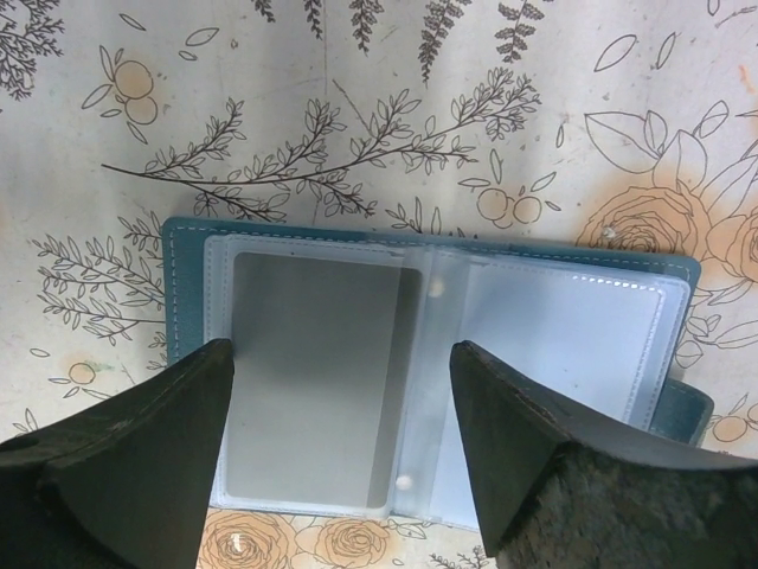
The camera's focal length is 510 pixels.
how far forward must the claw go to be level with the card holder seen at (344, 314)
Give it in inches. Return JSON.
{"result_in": 0.4}

